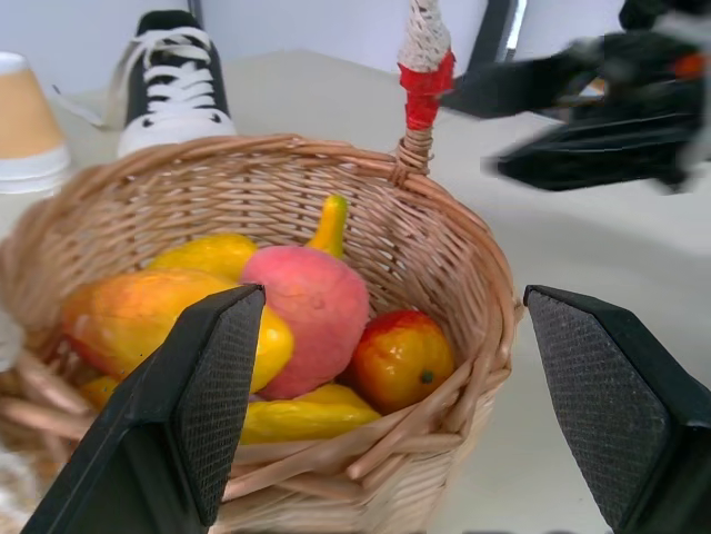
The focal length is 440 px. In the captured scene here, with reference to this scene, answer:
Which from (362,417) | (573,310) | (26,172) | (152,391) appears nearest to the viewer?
(152,391)

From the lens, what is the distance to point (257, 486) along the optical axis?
0.100 metres

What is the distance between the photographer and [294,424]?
0.489 feet

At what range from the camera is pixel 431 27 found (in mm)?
171

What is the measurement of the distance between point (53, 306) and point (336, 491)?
13.9 cm

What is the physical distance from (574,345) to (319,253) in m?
0.124

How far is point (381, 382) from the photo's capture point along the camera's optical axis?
188 mm

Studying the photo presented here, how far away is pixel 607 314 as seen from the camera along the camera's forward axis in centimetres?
7.7

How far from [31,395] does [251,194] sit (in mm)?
161

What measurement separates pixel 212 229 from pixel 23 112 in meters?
0.225

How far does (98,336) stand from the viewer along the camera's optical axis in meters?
0.157

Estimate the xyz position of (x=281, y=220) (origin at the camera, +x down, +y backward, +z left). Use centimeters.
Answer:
(-2.9, -26.3, 4.4)

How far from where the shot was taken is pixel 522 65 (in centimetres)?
22.8

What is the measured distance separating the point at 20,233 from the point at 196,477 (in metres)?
0.139

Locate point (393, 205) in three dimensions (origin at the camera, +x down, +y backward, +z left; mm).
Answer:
(-34, -236, -21)

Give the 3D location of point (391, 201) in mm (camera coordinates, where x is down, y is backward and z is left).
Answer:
(-36, -235, -19)

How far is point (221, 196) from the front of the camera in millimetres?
244

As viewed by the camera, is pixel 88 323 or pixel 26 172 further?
pixel 26 172

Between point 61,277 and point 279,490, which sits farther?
point 61,277

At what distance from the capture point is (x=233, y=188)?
24.5 cm

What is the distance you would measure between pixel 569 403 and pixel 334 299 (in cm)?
10.7

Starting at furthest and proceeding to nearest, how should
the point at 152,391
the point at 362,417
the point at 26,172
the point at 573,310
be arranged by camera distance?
the point at 26,172 → the point at 362,417 → the point at 573,310 → the point at 152,391

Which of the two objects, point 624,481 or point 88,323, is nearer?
point 624,481
